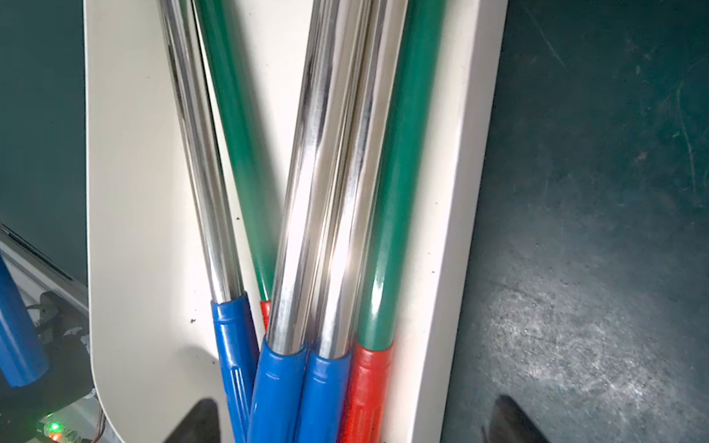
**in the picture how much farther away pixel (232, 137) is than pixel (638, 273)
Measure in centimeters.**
Seen from the camera, pixel (232, 137) lies further off than pixel (638, 273) by about 7.3 centimeters.

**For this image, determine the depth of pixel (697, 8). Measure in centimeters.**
Measured from the camera, pixel (697, 8) is 18.4 centimeters away.

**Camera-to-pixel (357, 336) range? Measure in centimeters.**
The image puts pixel (357, 336) at a depth of 26.4 centimeters.

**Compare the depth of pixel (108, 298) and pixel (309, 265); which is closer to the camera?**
Between pixel (309, 265) and pixel (108, 298), the nearer to the camera turns out to be pixel (309, 265).

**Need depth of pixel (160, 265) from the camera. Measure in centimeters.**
Pixel (160, 265) has a depth from the camera of 35.5 centimeters.

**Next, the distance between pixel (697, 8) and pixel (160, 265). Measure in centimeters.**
As the crow flies, pixel (697, 8) to pixel (160, 265) is 36.9 centimeters.

